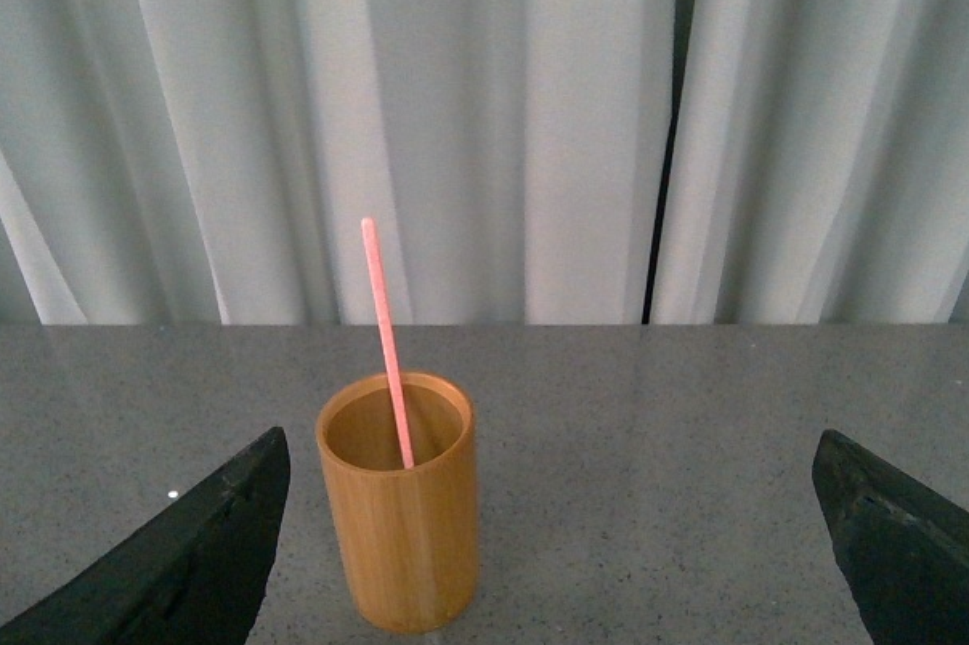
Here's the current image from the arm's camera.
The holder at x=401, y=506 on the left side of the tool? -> Yes
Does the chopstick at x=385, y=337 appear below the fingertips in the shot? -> No
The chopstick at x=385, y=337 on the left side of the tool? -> Yes
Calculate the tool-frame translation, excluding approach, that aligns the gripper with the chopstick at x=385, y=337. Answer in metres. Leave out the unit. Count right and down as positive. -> [-0.065, 0.125]
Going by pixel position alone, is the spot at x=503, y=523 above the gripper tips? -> No
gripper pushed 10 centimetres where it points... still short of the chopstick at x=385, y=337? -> Yes
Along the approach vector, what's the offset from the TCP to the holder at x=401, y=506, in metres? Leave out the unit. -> 0.141
